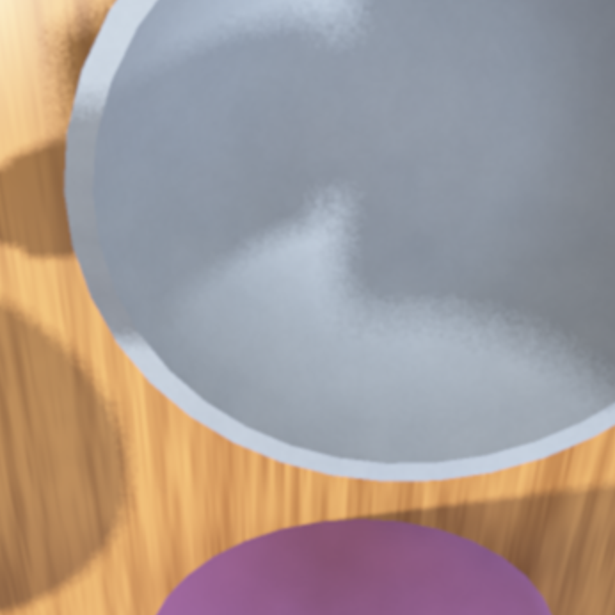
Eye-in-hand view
- camera-to-bowl @ column 427, row 146 distance (inches): 4.7
- d(the point at column 548, row 370, the bowl @ column 427, row 146) (inches): 1.3
- measured depth of the point at column 86, row 553 (inches): 6.4
